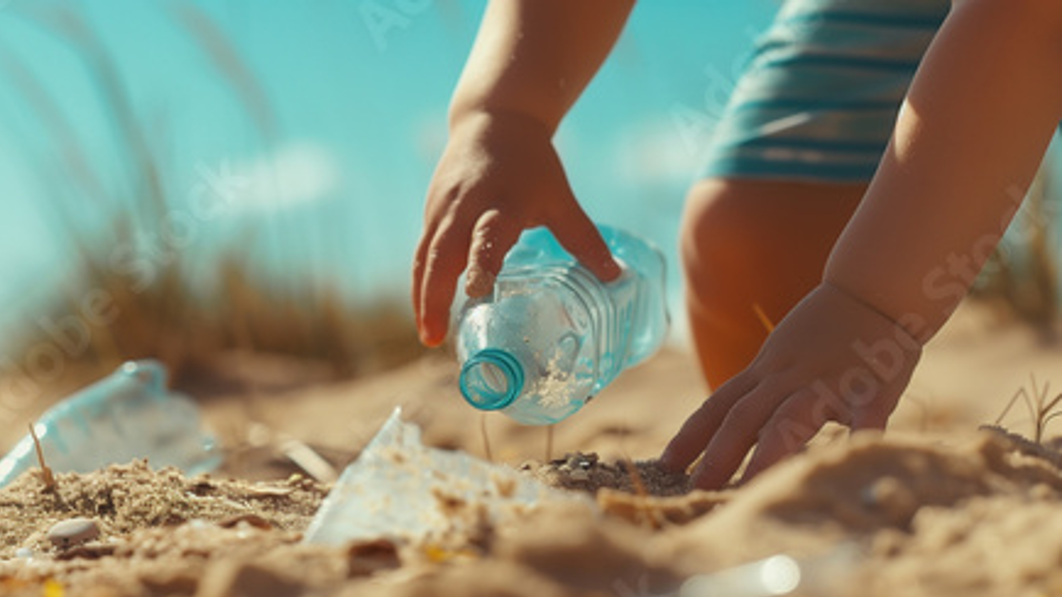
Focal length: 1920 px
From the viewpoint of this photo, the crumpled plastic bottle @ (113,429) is 115.9cm away.
